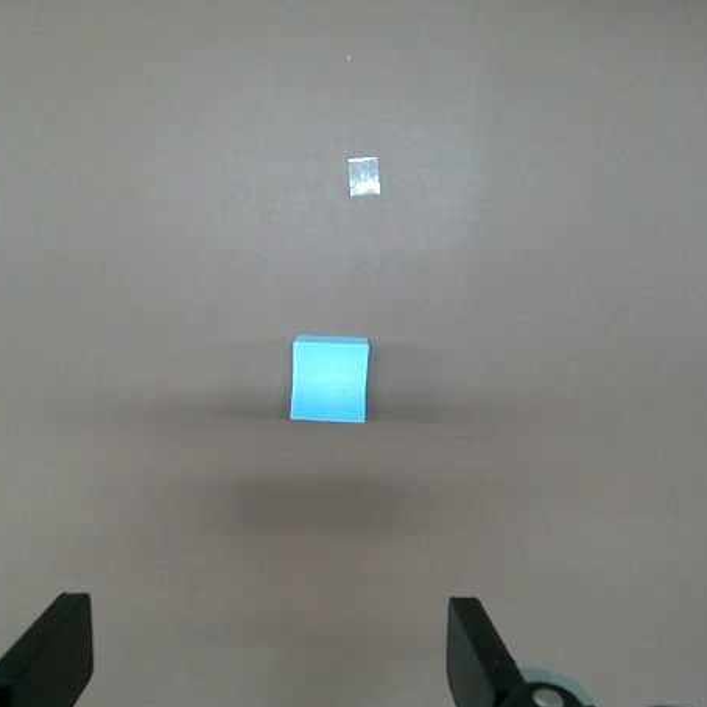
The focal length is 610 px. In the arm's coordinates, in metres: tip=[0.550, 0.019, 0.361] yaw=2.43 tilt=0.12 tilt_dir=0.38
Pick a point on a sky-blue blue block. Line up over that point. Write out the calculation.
Sky-blue blue block: pixel (327, 365)
Where the gripper would land: (318, 385)
Error right in the image ≈ 0.007 m
Error up in the image ≈ 0.015 m
Image right, in the arm's axes = (cos(yaw), sin(yaw)) = (cos(2.43), sin(2.43)) = (-0.757, 0.653)
Image up, in the arm's axes = (-sin(yaw), cos(yaw)) = (-0.653, -0.757)
Move = error right * image right + error up * image up = 0.007 * (-0.757, 0.653) + 0.015 * (-0.653, -0.757) = (-0.015, -0.007) m
Goal = tip + move = (0.550, 0.019) + (-0.015, -0.007) = (0.535, 0.012) m
Distance to move = sqrt((-0.015)^2 + (-0.007)^2) = 0.017 m
Lined up to begin with (within 0.02 m)? 0.017 < 0.02, so yes
